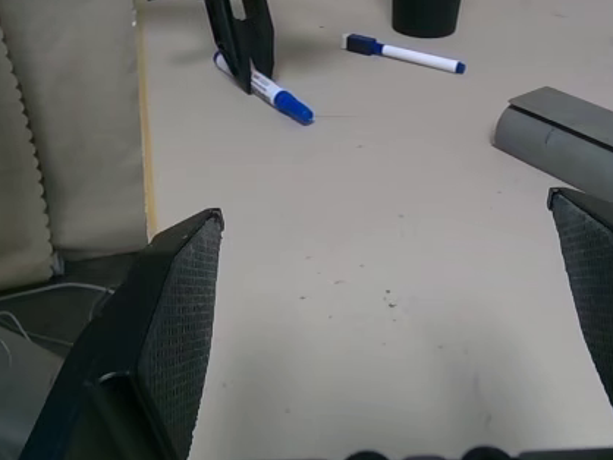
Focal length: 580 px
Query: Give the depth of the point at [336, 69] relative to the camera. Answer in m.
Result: About 0.46 metres.
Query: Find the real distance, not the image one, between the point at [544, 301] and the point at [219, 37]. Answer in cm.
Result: About 29 centimetres.
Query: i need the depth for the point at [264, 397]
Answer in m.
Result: About 0.22 metres.
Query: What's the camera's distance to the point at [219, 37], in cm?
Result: About 41 centimetres.
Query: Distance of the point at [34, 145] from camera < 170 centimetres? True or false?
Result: True.
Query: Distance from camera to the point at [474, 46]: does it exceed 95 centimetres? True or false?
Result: False.
